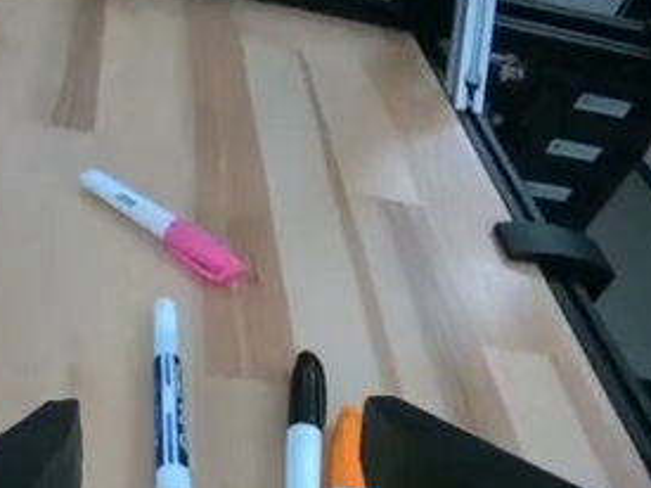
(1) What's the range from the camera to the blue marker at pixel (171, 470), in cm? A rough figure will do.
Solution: about 23 centimeters
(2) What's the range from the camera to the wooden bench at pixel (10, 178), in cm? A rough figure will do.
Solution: about 33 centimeters
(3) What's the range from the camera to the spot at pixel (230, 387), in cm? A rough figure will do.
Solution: about 28 centimeters
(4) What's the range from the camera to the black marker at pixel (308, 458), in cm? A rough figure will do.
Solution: about 26 centimeters
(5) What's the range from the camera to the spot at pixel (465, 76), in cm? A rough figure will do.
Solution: about 55 centimeters
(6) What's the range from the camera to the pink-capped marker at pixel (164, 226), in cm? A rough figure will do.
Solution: about 33 centimeters
